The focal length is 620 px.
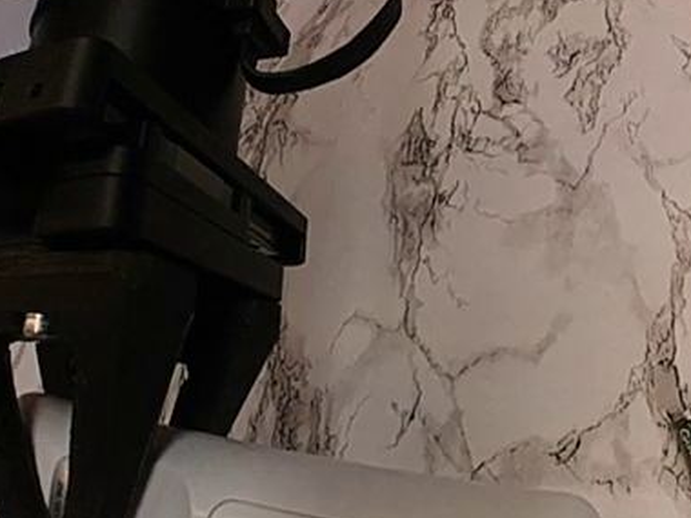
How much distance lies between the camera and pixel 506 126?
0.294 m

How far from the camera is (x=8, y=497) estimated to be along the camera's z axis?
4.31 inches

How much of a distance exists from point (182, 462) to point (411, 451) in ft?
0.487

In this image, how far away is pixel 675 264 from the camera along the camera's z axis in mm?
215

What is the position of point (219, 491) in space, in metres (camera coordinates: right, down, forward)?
(-0.025, 0.043, 0.108)

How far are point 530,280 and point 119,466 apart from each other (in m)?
0.190

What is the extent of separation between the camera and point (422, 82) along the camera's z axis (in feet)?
1.128

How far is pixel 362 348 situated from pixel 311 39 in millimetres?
256

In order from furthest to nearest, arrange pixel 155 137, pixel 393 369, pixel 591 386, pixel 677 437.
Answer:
pixel 393 369
pixel 591 386
pixel 677 437
pixel 155 137

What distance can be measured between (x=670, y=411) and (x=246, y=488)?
0.158m

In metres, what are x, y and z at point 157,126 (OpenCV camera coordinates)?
(-0.033, -0.023, 0.102)

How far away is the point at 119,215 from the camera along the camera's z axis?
92 mm

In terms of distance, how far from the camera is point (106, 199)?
0.092 meters

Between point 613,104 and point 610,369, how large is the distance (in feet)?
0.427

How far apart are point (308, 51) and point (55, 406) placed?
13.84 inches

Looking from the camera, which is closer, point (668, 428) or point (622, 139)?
point (668, 428)

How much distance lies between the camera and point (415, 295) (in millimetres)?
278

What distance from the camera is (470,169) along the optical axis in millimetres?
294

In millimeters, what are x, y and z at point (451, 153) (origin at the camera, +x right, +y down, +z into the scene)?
(53, -54, 305)

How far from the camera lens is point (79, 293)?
0.318ft

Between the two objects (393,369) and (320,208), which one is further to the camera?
(320,208)

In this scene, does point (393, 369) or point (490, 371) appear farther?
point (393, 369)

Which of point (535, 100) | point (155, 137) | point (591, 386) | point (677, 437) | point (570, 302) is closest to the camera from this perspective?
point (155, 137)
